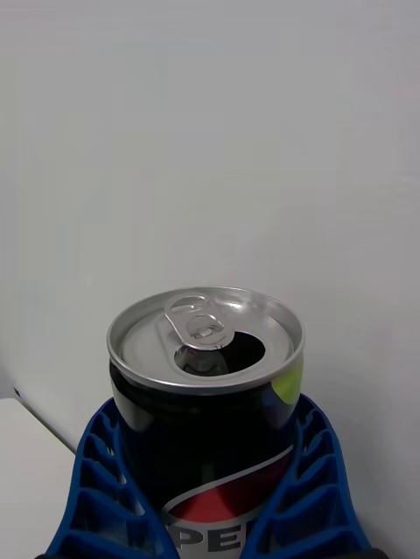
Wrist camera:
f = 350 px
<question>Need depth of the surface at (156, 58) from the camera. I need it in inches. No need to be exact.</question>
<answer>Looks like 7 in.</answer>
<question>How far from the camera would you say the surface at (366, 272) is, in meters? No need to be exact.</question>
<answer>About 0.15 m from the camera.</answer>
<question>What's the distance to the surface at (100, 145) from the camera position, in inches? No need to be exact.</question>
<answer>Estimated at 10 in.</answer>
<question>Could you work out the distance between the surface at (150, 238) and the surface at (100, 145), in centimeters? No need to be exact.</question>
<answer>Estimated: 8 cm.</answer>
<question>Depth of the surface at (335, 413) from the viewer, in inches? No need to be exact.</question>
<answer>It's 7 in away.</answer>
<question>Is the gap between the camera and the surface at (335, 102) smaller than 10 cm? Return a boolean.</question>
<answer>false</answer>
